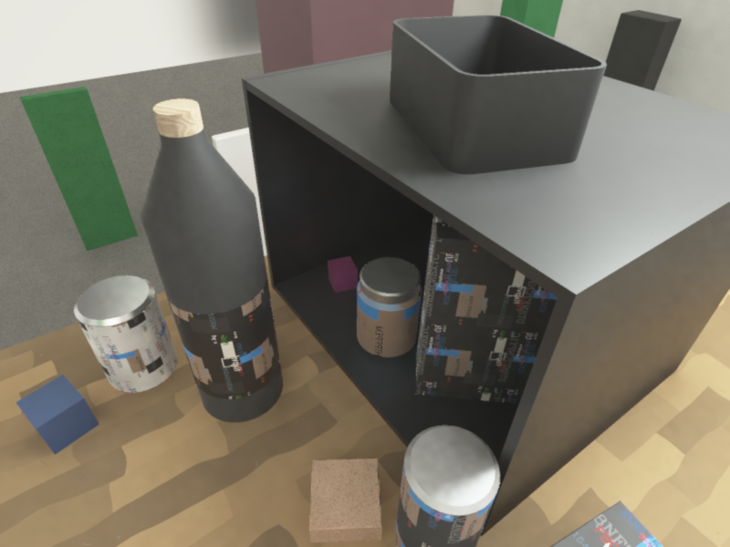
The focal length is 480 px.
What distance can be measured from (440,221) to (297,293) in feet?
0.946

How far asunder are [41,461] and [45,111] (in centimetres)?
181.8

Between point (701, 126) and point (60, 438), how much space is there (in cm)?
64.2

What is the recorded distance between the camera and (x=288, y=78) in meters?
0.484

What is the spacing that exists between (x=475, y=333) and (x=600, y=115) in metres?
0.221

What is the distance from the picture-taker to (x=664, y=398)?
524mm

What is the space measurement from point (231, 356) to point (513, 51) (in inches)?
14.33

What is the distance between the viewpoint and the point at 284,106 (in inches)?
16.80

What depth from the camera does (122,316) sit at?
45.6 centimetres

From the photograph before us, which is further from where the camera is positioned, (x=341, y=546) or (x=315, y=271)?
(x=315, y=271)

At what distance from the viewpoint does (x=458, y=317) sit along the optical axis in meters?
0.436

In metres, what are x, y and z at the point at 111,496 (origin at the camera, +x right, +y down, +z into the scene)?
(-0.228, 0.201, 0.433)

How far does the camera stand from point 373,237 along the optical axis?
71.5 cm

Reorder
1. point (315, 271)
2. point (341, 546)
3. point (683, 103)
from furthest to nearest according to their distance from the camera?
point (315, 271) → point (683, 103) → point (341, 546)

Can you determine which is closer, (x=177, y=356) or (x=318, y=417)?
(x=318, y=417)

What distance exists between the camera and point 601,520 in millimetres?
361

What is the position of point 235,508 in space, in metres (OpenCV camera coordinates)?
(-0.115, 0.209, 0.426)

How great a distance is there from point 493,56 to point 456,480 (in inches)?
14.29

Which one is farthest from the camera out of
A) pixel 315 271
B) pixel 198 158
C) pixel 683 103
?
pixel 315 271

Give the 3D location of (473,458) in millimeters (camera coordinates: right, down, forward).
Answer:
(76, 129, 335)

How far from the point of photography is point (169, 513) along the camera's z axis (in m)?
0.422

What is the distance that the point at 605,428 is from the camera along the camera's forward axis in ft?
1.584
